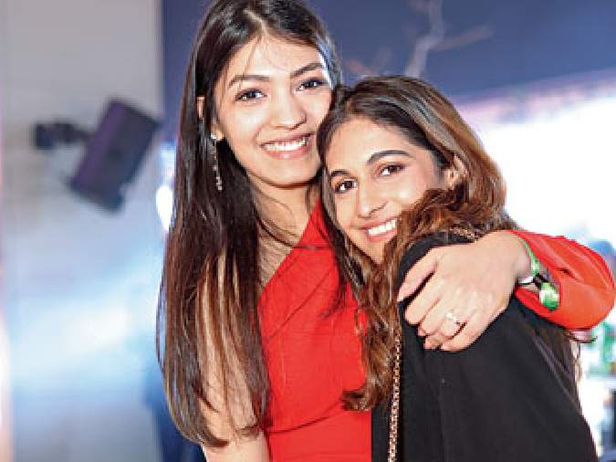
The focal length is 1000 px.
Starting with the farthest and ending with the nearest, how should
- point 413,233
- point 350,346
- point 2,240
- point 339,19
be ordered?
point 339,19, point 2,240, point 350,346, point 413,233

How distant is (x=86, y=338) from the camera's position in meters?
5.05

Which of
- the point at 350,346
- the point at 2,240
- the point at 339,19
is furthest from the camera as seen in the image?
the point at 339,19

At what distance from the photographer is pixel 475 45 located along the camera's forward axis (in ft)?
19.5

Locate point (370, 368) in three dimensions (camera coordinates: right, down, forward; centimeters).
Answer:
(10, 23, 164)

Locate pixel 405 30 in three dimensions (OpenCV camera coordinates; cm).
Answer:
(57, -118, 584)

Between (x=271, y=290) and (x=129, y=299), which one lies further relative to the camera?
(x=129, y=299)

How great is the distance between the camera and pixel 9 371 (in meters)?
4.72

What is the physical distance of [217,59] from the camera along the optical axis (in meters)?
1.99

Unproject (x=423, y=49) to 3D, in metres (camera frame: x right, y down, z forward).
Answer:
(0.68, -1.07, 5.86)

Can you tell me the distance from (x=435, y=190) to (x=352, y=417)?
51cm

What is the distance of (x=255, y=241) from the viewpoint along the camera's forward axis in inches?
81.2

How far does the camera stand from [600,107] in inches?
226

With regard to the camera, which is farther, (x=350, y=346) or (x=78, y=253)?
(x=78, y=253)

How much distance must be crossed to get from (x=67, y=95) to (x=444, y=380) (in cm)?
408

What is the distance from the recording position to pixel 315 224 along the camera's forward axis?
2.05 meters

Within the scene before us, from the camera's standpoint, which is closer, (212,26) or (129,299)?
(212,26)

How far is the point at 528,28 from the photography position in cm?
593

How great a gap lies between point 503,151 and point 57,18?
2692 mm

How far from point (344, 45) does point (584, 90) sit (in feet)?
4.71

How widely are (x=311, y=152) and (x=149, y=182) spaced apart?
3.46 meters

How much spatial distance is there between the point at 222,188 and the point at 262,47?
1.04 ft

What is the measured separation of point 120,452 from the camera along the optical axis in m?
5.32
